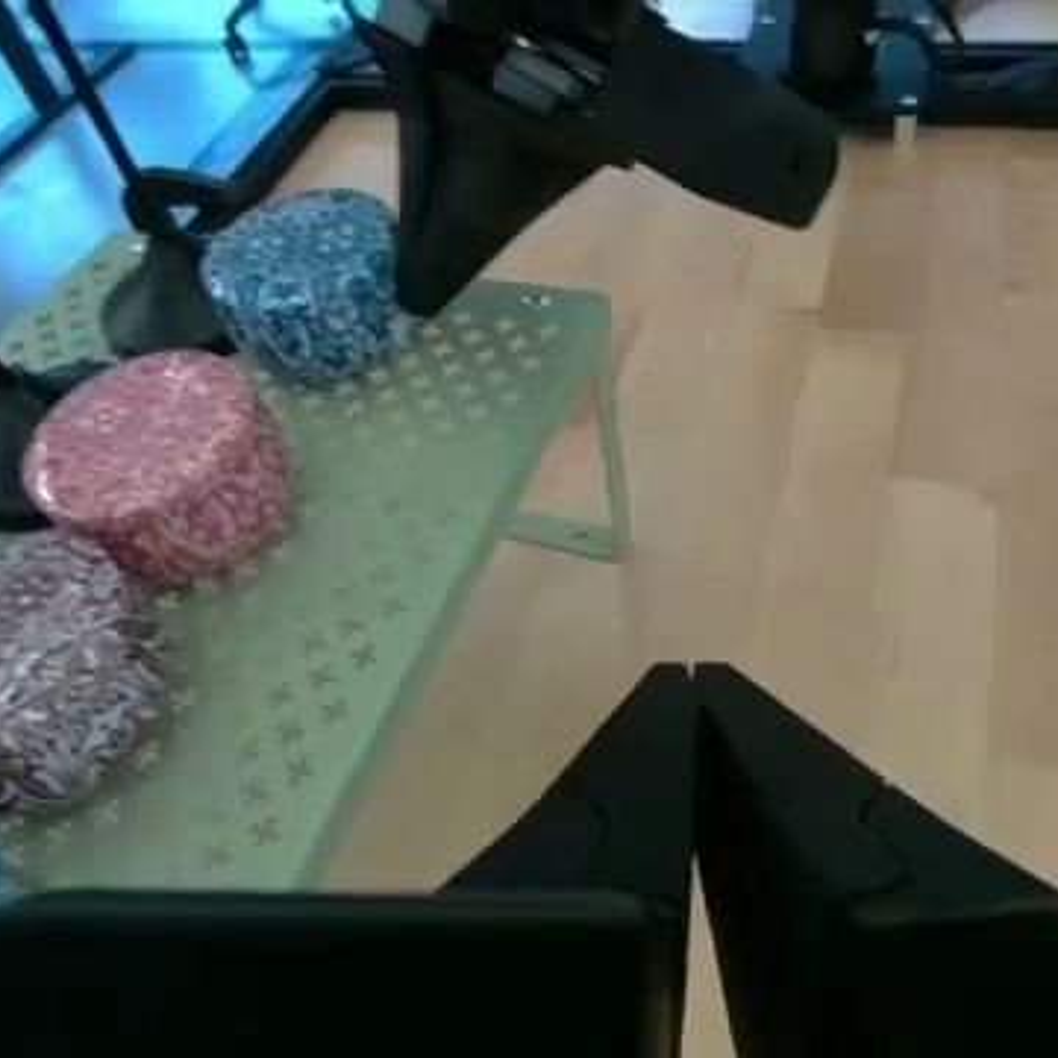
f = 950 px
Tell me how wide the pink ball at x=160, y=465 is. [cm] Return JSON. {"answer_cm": 5.7}
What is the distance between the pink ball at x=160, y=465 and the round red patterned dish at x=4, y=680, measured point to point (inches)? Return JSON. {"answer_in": 2.5}
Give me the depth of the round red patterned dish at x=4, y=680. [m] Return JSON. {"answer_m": 0.203}
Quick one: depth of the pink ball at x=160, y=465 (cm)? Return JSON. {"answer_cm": 23.7}
